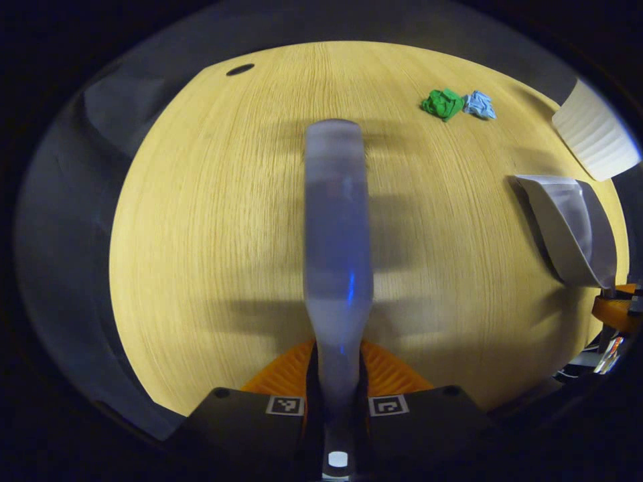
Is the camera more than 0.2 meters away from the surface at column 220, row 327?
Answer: nope
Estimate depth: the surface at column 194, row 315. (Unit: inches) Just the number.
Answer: 6.0
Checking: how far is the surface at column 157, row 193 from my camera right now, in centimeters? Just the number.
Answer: 18.1
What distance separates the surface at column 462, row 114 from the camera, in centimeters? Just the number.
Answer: 16.9
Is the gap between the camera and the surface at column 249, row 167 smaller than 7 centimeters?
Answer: nope
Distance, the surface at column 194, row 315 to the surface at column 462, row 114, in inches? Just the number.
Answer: 14.5
